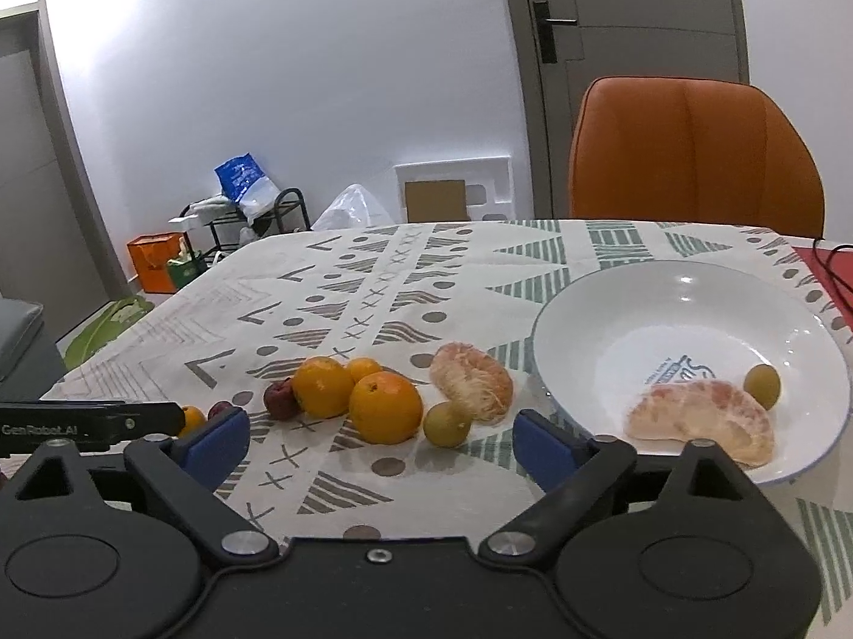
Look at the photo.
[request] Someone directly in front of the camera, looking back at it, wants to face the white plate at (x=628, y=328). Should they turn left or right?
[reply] left
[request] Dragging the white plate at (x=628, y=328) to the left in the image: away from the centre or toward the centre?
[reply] toward the centre
